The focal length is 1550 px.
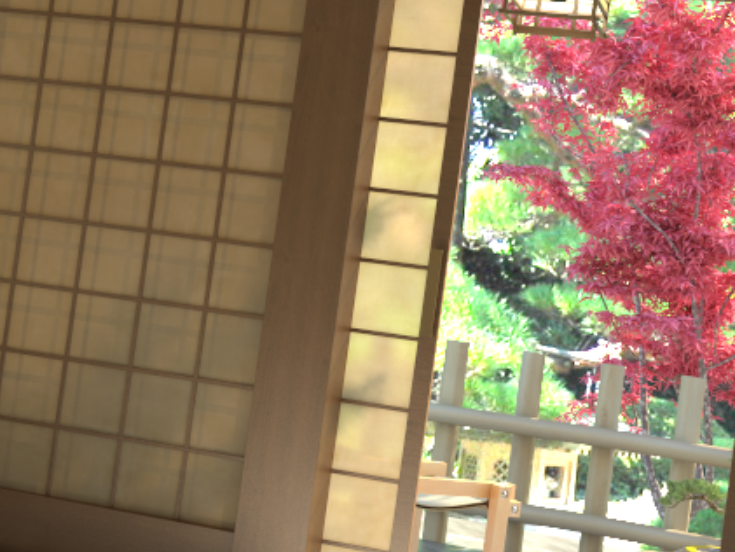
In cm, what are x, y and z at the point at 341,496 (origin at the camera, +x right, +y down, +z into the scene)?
(-9, 77, 544)

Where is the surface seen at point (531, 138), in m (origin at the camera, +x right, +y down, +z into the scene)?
(1.20, -1.00, 11.37)

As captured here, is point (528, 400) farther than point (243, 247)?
Yes

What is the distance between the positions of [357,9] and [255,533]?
183cm

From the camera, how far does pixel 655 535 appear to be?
7574 millimetres

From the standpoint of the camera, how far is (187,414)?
216 inches

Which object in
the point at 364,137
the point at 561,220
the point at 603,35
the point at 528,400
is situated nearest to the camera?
the point at 603,35

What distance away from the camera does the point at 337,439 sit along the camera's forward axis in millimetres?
5449

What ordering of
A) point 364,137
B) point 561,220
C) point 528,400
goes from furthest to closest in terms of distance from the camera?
point 561,220, point 528,400, point 364,137

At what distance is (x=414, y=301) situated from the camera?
213 inches

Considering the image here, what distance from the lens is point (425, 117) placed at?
5.42 m

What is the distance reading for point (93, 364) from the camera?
18.3 feet

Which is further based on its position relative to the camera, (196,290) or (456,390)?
(456,390)

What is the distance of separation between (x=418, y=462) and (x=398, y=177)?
3.26 feet

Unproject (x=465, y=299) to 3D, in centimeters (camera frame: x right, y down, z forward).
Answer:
(71, 17, 1137)

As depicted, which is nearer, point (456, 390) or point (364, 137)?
point (364, 137)

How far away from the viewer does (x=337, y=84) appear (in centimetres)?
529

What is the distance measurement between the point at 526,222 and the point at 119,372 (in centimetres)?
620

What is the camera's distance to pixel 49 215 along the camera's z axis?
5.66 metres

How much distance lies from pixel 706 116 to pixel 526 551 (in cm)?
265

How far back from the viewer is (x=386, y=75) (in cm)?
546

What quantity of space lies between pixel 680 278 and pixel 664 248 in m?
0.21

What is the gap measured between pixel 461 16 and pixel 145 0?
116cm
